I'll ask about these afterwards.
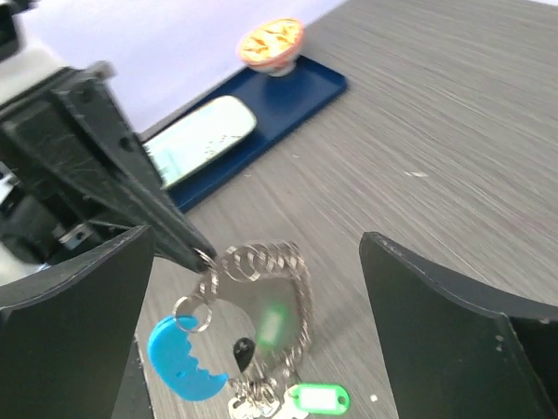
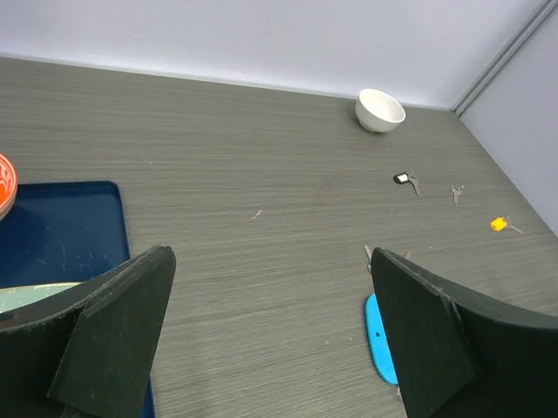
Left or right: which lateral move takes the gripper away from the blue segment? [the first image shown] right
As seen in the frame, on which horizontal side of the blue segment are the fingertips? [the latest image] left
